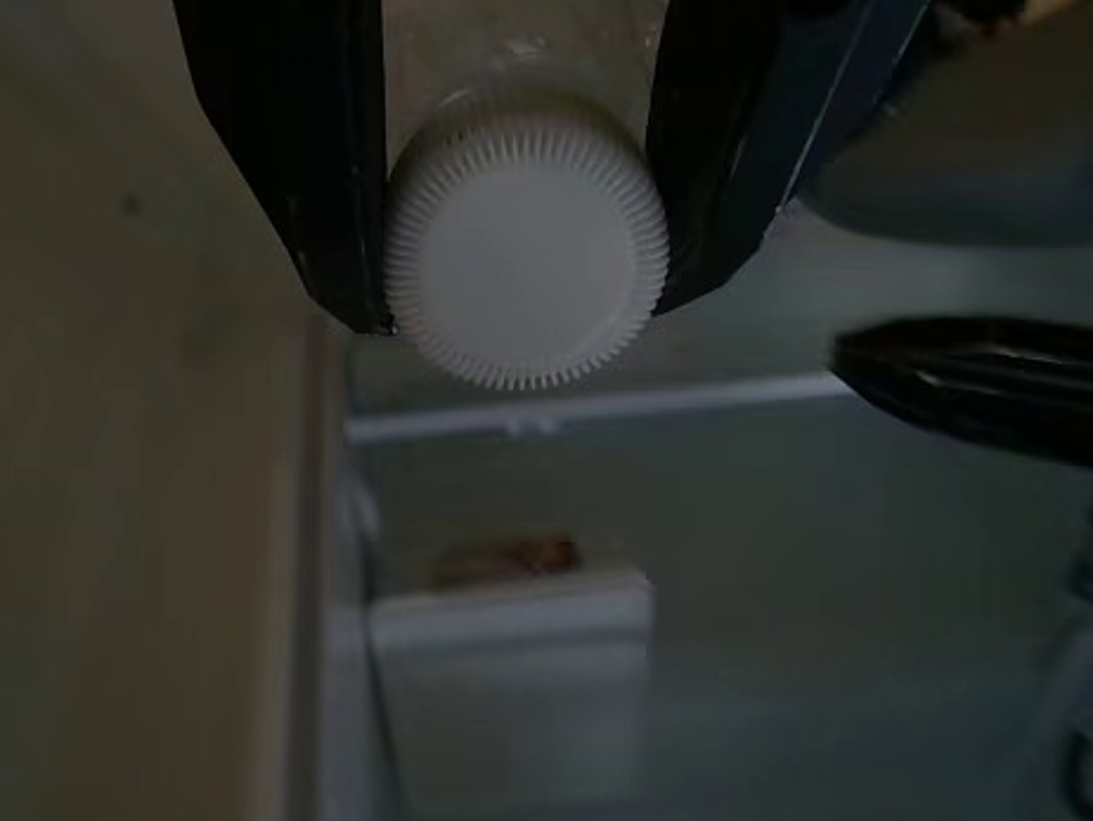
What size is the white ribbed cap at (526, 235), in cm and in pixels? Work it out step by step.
True span ≈ 2.6 cm
Opposite edges: (526, 105), (526, 386)
Span in the image = 386 - 105 = 281 px
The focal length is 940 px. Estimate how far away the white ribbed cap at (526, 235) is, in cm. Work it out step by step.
Distance = focal length × true span / span in the image = 940 × 2.6 / 281 = 8.7 cm
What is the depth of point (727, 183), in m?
0.078
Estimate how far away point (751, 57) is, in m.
0.069
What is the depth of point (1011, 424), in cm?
25.0
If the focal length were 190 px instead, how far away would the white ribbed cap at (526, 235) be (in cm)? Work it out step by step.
Distance = focal length × true span / span in the image = 190 × 2.6 / 281 = 1.8 cm
